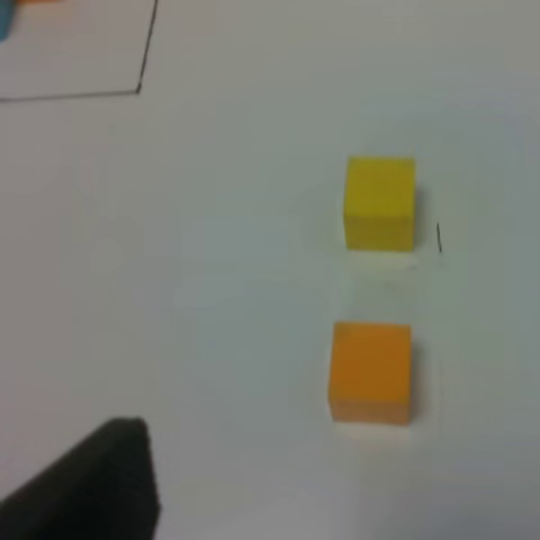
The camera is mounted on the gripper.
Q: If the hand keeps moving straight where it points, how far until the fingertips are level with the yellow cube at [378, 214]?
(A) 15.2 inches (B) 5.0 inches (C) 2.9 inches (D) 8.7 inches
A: (D) 8.7 inches
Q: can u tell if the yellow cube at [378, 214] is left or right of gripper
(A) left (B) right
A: (B) right
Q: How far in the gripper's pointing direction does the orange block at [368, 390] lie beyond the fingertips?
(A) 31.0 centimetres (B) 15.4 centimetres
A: (B) 15.4 centimetres
